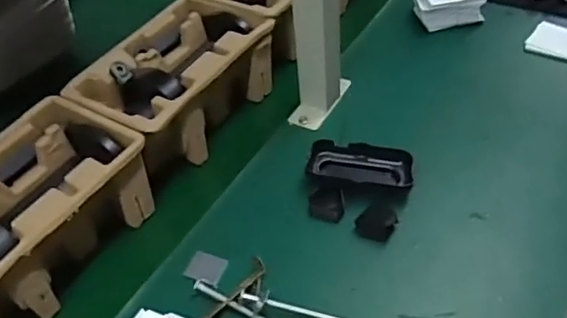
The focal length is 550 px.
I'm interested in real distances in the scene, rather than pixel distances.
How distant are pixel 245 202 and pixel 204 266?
0.087 m

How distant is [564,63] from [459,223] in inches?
11.82

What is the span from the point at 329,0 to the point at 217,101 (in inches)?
7.49

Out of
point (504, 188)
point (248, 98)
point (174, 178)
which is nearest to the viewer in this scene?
point (504, 188)

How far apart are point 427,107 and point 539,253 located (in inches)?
8.85

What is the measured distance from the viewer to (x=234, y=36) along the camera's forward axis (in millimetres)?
623

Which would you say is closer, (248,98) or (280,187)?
(280,187)

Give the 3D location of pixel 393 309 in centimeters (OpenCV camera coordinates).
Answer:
(9.7, 13.3, 49.5)

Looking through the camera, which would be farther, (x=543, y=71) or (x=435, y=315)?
(x=543, y=71)

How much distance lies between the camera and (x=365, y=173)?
59.2 cm

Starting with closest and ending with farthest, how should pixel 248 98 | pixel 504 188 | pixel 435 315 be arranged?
pixel 435 315, pixel 504 188, pixel 248 98

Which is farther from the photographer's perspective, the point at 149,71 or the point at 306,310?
the point at 149,71

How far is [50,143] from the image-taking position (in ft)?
1.790

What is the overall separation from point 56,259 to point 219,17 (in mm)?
344

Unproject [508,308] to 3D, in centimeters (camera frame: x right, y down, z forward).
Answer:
(19.3, 12.8, 48.4)

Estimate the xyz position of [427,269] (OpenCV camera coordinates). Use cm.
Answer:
(13.4, 10.2, 51.9)

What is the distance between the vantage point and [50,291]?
0.504m

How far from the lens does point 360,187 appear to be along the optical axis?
573 millimetres

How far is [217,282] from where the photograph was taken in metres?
0.518

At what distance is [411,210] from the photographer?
0.564 m

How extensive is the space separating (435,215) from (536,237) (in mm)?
92

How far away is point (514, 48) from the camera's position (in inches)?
28.72

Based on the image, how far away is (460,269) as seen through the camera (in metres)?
0.516
